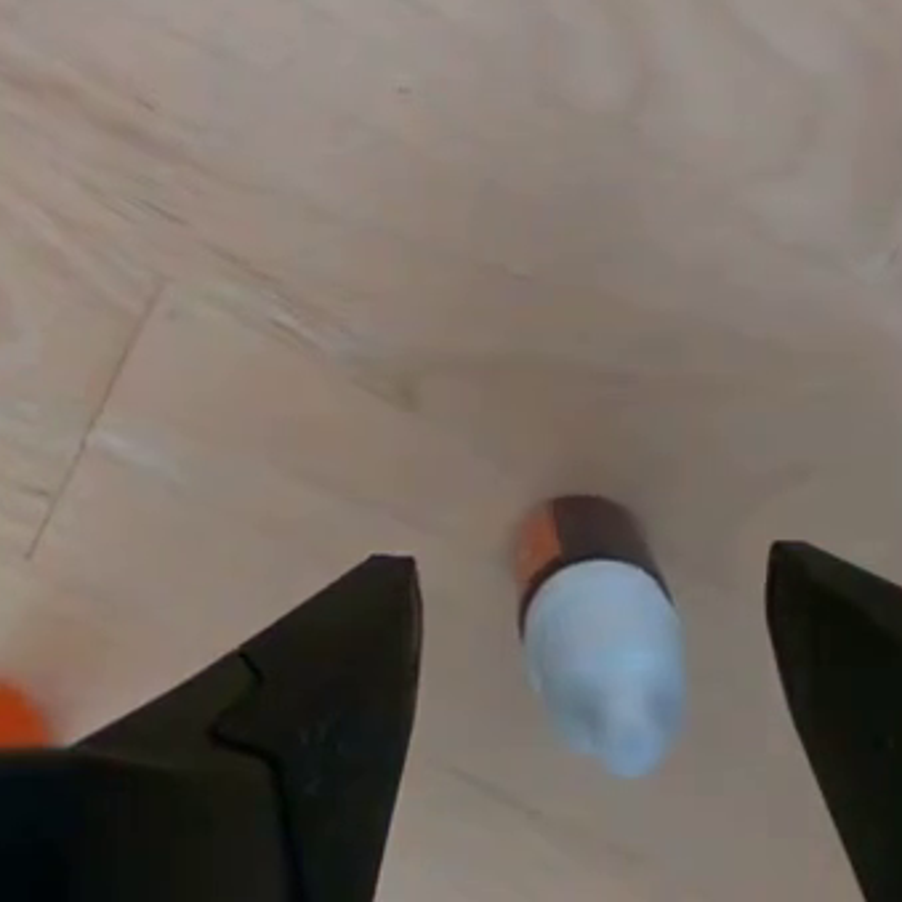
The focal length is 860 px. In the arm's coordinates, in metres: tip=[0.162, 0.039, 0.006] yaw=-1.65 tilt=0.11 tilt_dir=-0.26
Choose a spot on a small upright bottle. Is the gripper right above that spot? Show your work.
Small upright bottle: at (597, 642)
Going straight down, the gripper lands at: (599, 572)
Offset right in the image ≈ -0.002 m
Offset up in the image ≈ -0.005 m
Image right, in the arm's axes = (cos(yaw), sin(yaw)) = (cos(-1.65), sin(-1.65)) = (-0.079, -0.997)
Image up, in the arm's axes = (-sin(yaw), cos(yaw)) = (0.997, -0.079)
Move = offset right × image right + offset up × image up = -0.002 × (-0.079, -0.997) + (-0.005) × (0.997, -0.079) = (-0.005, 0.002) m
New position = tip + move = (0.162, 0.039) + (-0.005, 0.002) = (0.157, 0.041) m
Length of the move = √((-0.005)² + 0.002²) = 0.005 m
Lined up (within 0.02 m)? 0.005 < 0.02, so yes
